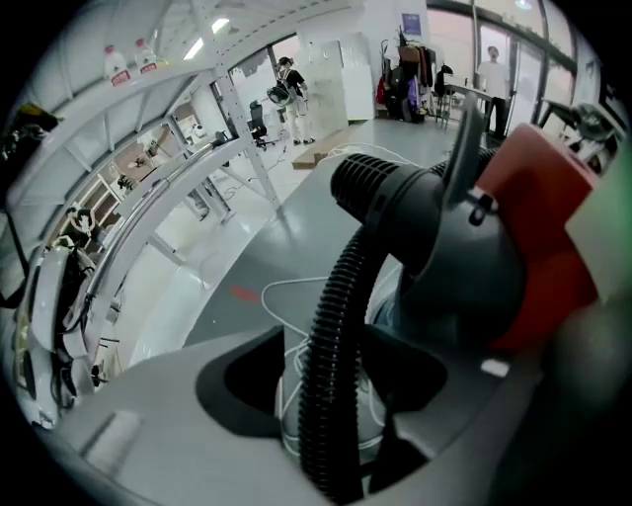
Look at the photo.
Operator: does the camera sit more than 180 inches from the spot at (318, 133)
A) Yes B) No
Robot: B
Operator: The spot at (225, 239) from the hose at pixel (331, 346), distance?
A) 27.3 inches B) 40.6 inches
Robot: B
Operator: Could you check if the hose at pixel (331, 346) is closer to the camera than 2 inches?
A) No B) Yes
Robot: A
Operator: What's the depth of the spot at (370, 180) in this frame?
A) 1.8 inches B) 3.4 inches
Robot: B
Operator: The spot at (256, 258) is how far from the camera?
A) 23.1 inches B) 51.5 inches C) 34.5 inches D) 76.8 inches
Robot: A
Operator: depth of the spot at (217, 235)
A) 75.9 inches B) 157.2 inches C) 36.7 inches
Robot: C
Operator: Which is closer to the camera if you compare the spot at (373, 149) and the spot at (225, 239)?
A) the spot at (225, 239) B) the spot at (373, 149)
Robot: A
